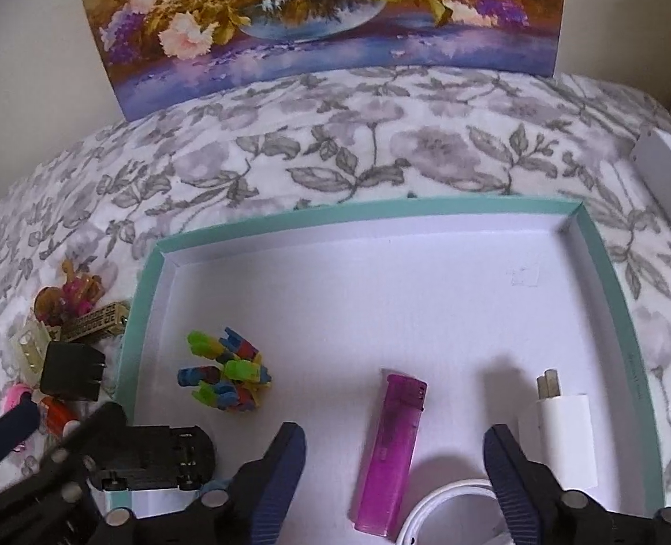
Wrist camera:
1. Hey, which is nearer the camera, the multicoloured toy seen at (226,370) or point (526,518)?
Point (526,518)
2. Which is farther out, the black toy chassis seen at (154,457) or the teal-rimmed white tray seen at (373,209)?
The teal-rimmed white tray
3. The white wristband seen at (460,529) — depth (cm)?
Approximately 12.9 cm
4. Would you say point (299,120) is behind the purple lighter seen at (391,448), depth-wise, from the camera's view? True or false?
True
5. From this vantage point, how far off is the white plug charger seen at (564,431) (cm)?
Approximately 11.0 cm
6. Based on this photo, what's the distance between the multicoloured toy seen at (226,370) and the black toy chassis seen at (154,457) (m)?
Approximately 0.063 m
